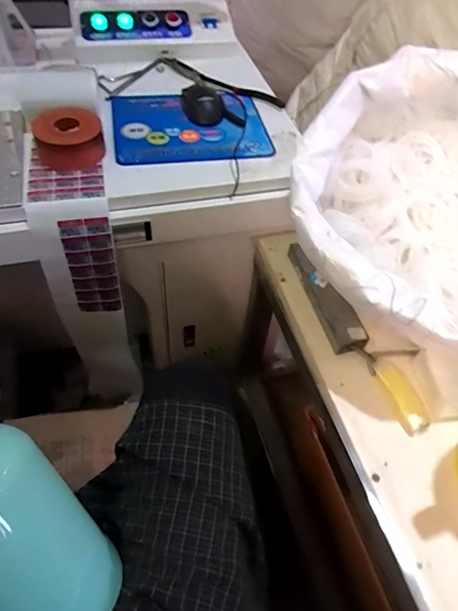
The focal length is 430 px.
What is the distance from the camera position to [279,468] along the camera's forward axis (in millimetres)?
1043

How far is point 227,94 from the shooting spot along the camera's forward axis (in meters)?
0.786

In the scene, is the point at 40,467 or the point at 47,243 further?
the point at 47,243

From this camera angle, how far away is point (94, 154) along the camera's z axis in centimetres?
64.2

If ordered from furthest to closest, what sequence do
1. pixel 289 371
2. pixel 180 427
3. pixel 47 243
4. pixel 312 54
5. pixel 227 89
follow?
pixel 312 54 > pixel 289 371 > pixel 227 89 > pixel 47 243 > pixel 180 427

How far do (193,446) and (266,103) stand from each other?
0.634m

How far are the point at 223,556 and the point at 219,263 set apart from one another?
481mm

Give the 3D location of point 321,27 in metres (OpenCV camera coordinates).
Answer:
(0.248, -0.749, 1.170)

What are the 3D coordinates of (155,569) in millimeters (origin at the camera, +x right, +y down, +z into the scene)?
(-72, 259, 418)

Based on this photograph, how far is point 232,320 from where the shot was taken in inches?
36.49

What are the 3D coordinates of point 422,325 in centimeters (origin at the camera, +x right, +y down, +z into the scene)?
(20.5, 2.1, 45.5)

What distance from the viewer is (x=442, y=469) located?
52.7 centimetres

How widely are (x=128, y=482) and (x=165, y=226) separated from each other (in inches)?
14.53

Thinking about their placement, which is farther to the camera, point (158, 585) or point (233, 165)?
point (233, 165)

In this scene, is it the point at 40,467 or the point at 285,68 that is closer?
the point at 40,467

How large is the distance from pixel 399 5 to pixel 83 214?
27.32 inches

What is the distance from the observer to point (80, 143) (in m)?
0.639

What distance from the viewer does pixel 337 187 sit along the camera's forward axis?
570 millimetres

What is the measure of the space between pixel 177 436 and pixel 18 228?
378 mm

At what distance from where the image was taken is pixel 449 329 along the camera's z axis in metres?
0.441

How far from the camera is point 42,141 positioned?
640mm

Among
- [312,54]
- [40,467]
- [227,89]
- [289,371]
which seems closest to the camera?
[40,467]

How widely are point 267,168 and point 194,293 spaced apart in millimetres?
279
